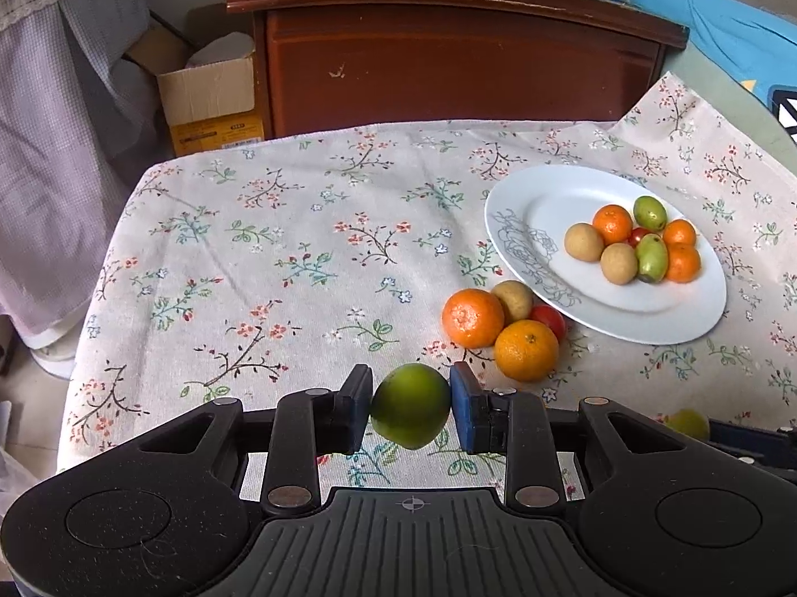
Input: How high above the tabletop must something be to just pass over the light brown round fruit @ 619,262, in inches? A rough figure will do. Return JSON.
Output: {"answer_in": 1}
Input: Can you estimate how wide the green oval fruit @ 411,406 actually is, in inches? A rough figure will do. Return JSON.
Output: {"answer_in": 1}
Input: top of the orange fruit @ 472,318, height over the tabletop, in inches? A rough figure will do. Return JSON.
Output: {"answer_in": 1}
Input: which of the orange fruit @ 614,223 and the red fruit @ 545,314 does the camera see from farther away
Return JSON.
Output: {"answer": "orange fruit"}
